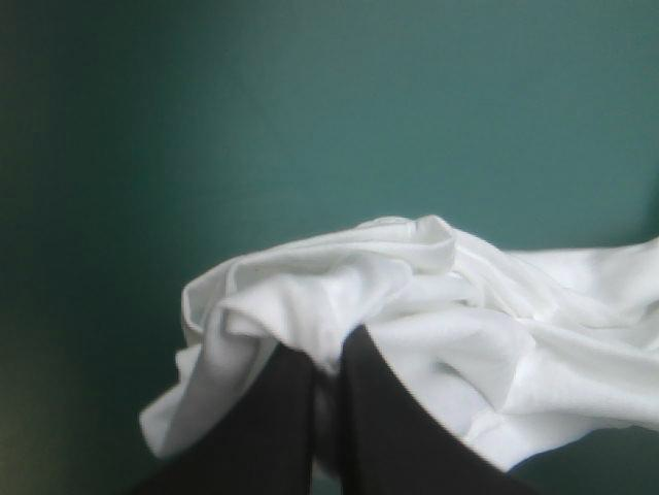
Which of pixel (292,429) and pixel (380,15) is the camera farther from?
pixel (380,15)
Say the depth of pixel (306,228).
33.8 cm
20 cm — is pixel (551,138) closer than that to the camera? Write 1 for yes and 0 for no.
0
